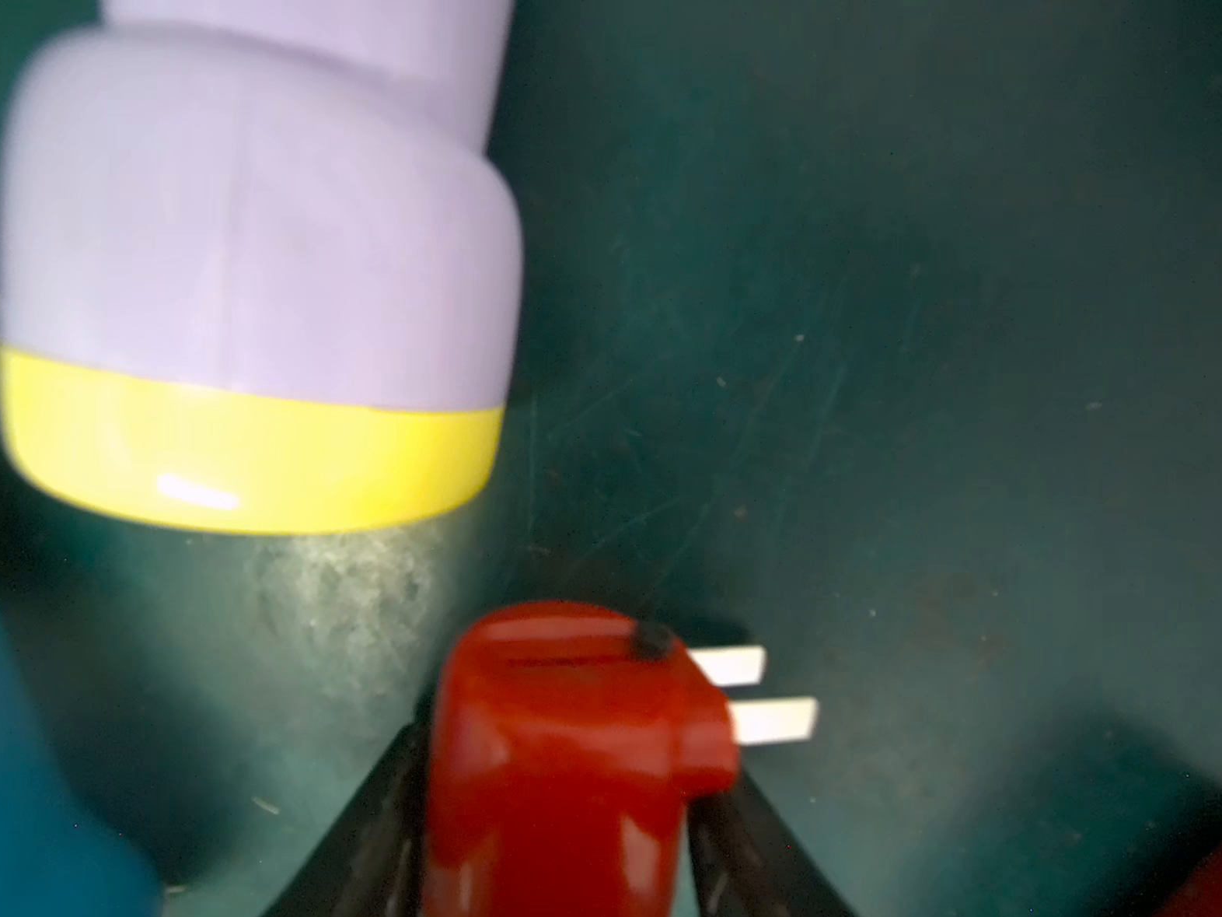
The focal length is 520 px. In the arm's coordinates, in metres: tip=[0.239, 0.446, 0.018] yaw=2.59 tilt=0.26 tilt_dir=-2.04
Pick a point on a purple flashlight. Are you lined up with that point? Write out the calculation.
Purple flashlight: pixel (252, 243)
Spot straight below the gripper: (550, 755)
Offset right in the picture ≈ -0.024 m
Offset up in the picture ≈ 0.076 m
Picture right, in the arm's axes = (cos(yaw), sin(yaw)) = (cos(2.59), sin(2.59)) = (-0.852, 0.524)
Picture up, in the arm's axes = (-sin(yaw), cos(yaw)) = (-0.524, -0.852)
Move = offset right × picture right + offset up × picture up = -0.024 × (-0.852, 0.524) + 0.076 × (-0.524, -0.852) = (-0.019, -0.077) m
New position = tip + move = (0.239, 0.446) + (-0.019, -0.077) = (0.220, 0.369) m
Distance to move = √((-0.019)² + (-0.077)²) = 0.079 m
Lined up (within 0.02 m)? 0.079 ≥ 0.02, so no
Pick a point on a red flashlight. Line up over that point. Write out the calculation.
Red flashlight: pixel (559, 768)
Spot straight below the gripper: (550, 755)
Offset right in the picture ≈ 0.001 m
Offset up in the picture ≈ 0.021 m (measured parallel to the ground, though from here the point appears below the landing spot)
Picture right, in the arm's axes = (cos(yaw), sin(yaw)) = (cos(2.59), sin(2.59)) = (-0.852, 0.524)
Picture up, in the arm's axes = (-sin(yaw), cos(yaw)) = (-0.524, -0.852)
Move = offset right × picture right + offset up × picture up = 0.001 × (-0.852, 0.524) + 0.021 × (-0.524, -0.852) = (-0.012, -0.017) m
New position = tip + move = (0.239, 0.446) + (-0.012, -0.017) = (0.227, 0.429) m
Distance to move = √((-0.012)² + (-0.017)²) = 0.021 m
Already lined up (within 0.02 m)? 0.021 ≥ 0.02, so no
